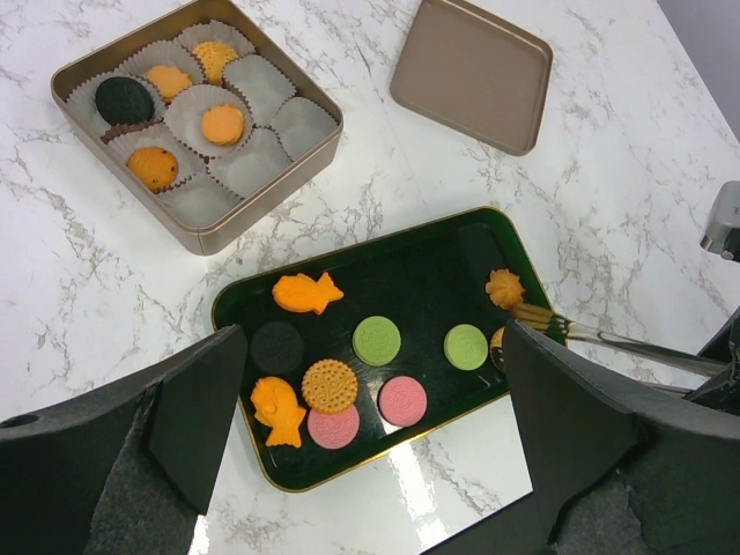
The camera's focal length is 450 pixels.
**Question:** Would it be wrong to say the brown tin at x=204, y=242 is in the left half of the picture?
**Answer:** no

**Question:** Would a right-to-left scan of this photo reach the tan dotted cookie at x=330, y=380 before the orange cookie at x=168, y=78?
**Answer:** yes

**Question:** If a grasp were aimed at the exact centre of this view, on which side of the gripper would the orange cookie at x=168, y=78 be, right or left?
**Answer:** left

**Question:** If you cut the photo in half but wanted to keep the brown tin at x=204, y=242, which half would you throw away, left or right?
**Answer:** right

